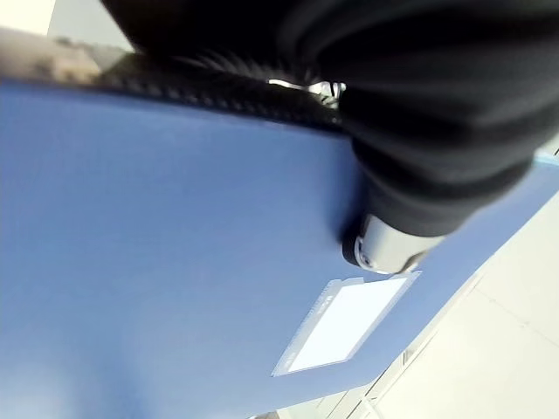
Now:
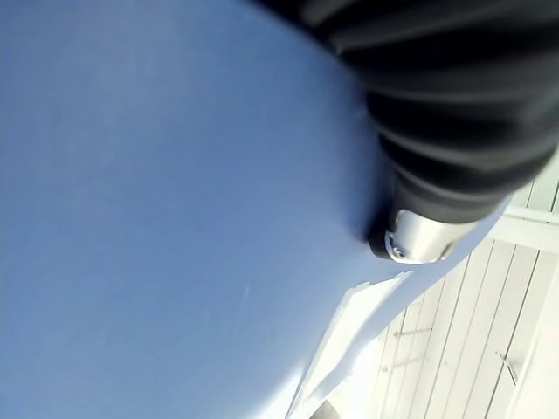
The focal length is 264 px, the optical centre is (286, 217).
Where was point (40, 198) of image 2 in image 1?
out of view
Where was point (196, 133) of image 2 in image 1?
out of view
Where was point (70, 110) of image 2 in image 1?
out of view
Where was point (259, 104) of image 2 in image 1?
out of view
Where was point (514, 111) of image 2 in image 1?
on the gripper
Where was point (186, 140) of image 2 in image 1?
out of view
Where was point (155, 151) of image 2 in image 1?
out of view
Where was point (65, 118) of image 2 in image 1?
out of view
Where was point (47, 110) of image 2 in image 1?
out of view
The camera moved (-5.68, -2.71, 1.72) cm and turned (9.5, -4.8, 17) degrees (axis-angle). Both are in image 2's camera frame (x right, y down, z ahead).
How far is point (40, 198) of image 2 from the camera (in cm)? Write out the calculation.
In image 1: out of view, so can't triangulate
Estimated depth ≈ 5.1 cm
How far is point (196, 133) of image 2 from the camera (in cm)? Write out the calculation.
In image 1: out of view, so can't triangulate
Estimated depth ≈ 5.2 cm
